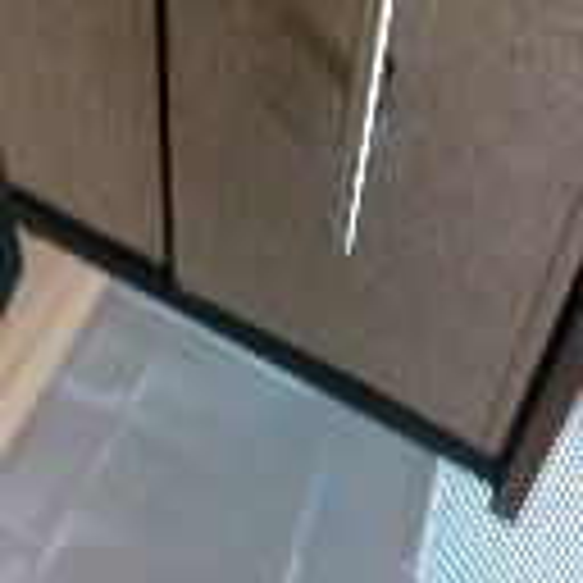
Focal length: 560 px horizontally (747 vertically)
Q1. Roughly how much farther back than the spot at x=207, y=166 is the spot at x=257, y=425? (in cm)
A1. By about 35.0 cm.

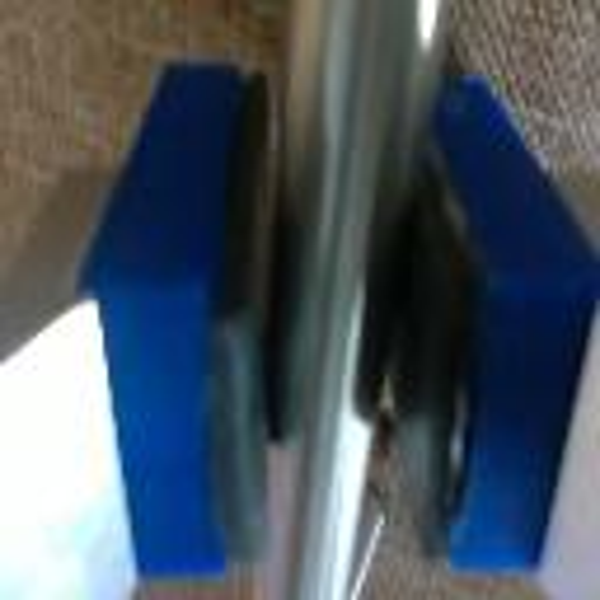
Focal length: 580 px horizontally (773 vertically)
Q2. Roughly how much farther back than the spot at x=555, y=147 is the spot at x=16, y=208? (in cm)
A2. By about 10.8 cm.

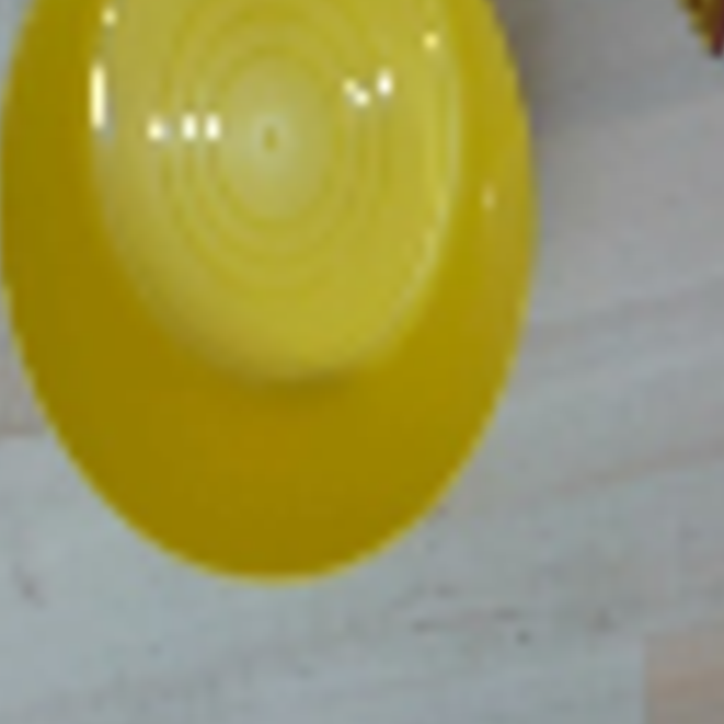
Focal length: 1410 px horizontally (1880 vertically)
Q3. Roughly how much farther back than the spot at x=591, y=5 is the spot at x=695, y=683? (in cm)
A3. By about 5.6 cm.

